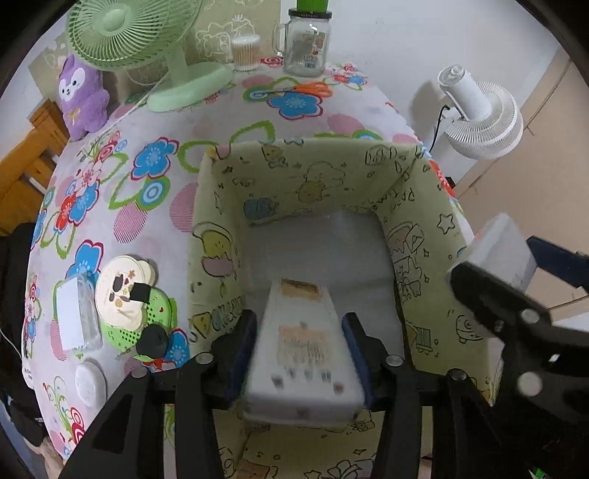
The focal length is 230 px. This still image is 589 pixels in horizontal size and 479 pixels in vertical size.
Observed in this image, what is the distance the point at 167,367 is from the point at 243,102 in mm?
368

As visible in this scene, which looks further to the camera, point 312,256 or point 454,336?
point 312,256

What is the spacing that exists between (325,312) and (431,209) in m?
0.097

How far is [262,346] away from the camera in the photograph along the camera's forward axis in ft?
0.300

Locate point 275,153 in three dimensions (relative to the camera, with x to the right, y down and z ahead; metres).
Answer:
(-0.013, -0.065, 0.131)

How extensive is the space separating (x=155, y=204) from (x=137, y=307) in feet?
0.400

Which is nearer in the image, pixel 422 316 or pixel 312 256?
pixel 422 316

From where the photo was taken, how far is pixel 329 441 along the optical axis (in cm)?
10.5

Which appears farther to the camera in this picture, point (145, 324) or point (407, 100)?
point (407, 100)

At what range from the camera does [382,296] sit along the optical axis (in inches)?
7.56

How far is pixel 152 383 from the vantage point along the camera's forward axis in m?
0.062

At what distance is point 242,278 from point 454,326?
0.152 metres

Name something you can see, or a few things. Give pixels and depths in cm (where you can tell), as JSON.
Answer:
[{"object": "white remote control", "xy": [304, 353], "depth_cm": 9.1}, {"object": "cream flower-shaped lid", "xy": [123, 295], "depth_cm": 17.0}, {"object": "clear plastic case", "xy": [77, 317]}, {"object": "pale green fabric storage box", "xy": [415, 207], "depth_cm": 14.5}, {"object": "black round cap", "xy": [153, 340], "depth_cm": 16.3}, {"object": "white disc", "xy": [90, 383]}]

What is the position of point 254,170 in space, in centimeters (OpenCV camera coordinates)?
(-2.9, -5.8, 14.2)

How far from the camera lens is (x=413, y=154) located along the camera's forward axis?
0.449 ft

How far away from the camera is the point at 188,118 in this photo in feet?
0.901

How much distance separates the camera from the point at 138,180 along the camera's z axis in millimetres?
234

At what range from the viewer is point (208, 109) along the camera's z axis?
0.282 meters
